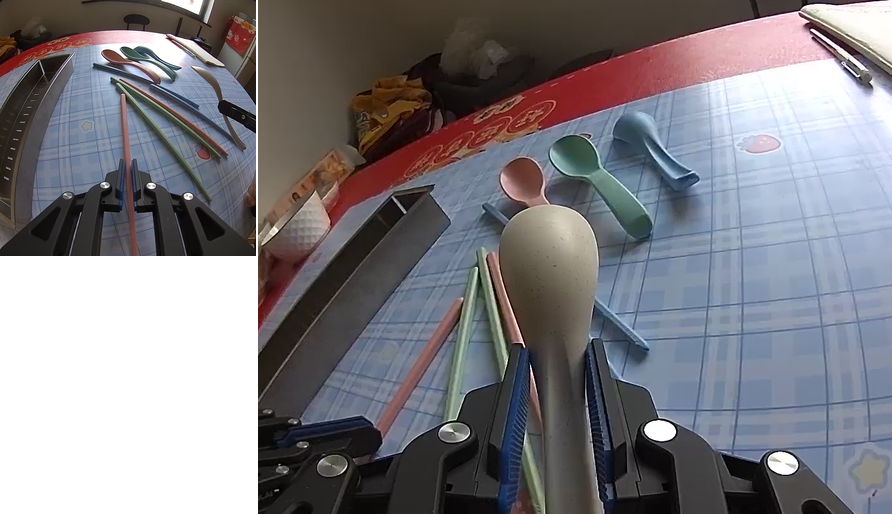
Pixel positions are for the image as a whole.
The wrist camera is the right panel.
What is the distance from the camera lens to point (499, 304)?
0.23m

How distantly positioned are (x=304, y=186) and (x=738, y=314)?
1.00 m

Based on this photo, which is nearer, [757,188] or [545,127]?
[757,188]

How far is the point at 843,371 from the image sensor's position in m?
0.12

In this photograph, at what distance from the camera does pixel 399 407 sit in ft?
0.69

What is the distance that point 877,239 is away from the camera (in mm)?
147

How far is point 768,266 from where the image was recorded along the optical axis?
171mm

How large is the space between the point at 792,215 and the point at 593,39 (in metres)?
1.19

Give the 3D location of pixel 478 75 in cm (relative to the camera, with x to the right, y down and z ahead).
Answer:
(-29.2, -56.3, 111.5)

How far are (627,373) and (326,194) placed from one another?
2.552ft

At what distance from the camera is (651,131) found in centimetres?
28.9

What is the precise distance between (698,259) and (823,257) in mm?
64

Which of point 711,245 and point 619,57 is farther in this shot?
point 619,57

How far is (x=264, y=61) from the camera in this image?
791 mm

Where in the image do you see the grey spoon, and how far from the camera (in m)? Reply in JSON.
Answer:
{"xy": [554, 298], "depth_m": 0.123}

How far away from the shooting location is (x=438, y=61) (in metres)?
1.18

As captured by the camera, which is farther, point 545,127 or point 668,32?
point 668,32

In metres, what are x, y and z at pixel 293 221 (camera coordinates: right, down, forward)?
(-0.461, -0.062, 0.535)
